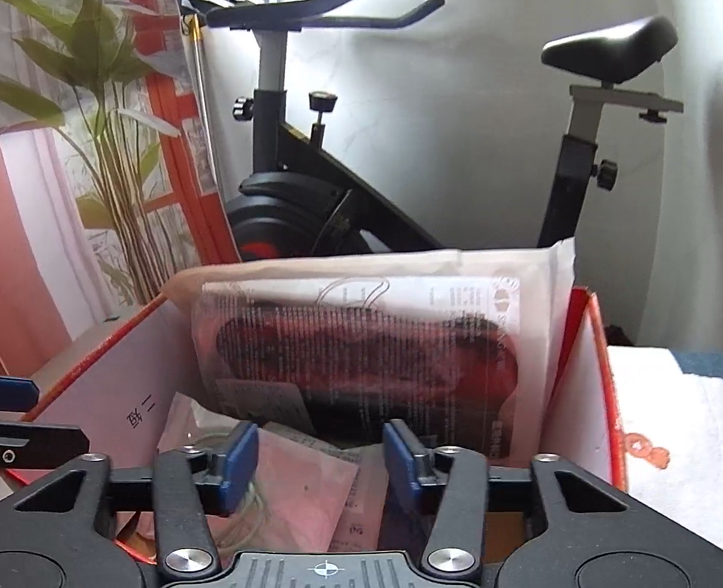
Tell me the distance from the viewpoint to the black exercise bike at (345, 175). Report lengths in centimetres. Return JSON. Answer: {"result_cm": 82.8}
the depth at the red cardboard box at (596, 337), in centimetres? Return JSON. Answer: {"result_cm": 21.4}
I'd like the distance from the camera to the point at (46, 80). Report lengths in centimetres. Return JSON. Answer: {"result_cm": 43.0}
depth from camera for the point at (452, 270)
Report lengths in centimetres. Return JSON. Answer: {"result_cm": 24.3}
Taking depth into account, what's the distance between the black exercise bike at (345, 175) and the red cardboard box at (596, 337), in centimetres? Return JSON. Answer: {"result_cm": 67.9}
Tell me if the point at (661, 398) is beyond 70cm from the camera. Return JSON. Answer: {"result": false}
